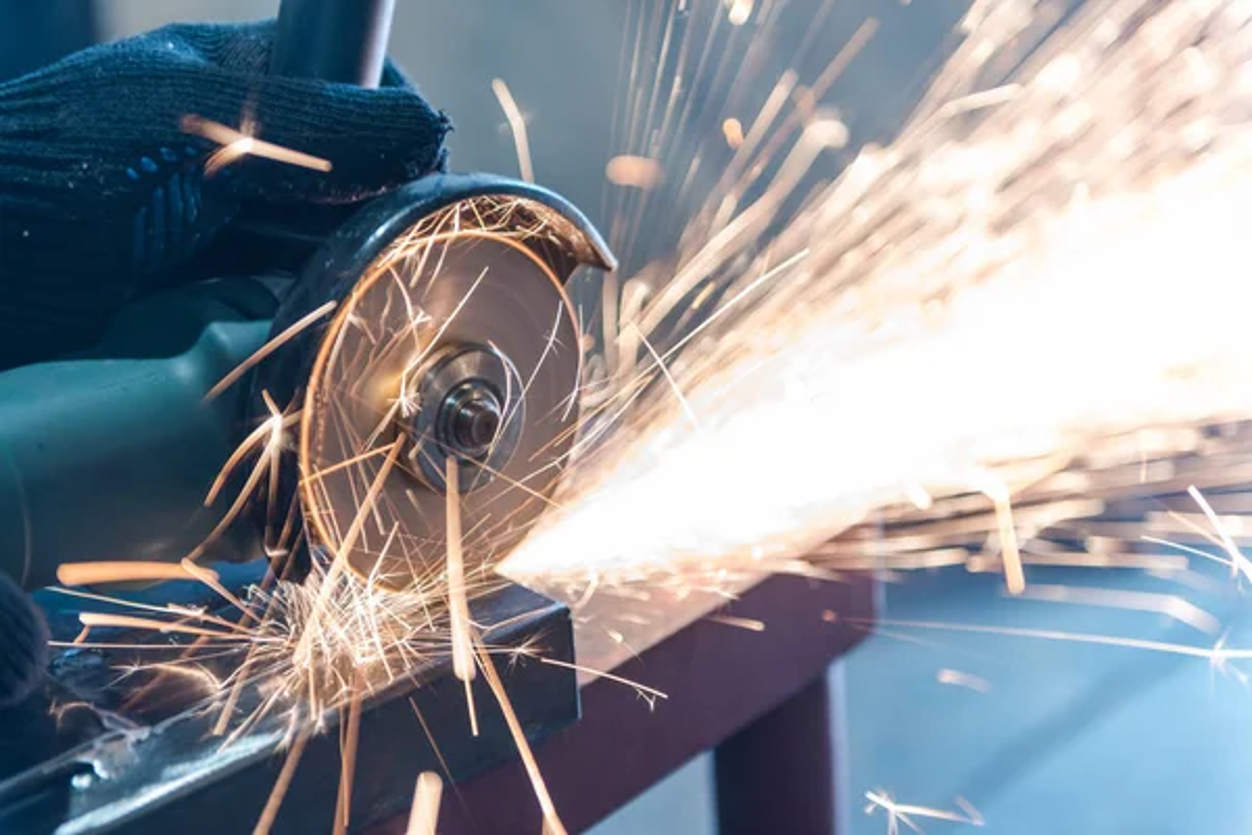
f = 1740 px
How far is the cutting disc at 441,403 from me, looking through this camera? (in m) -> 0.564 m
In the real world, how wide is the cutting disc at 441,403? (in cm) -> 12.0 cm
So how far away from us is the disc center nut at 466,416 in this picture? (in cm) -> 56.3 cm
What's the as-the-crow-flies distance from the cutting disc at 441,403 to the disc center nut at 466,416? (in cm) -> 0.9 cm
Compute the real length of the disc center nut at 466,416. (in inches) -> 1.9 in
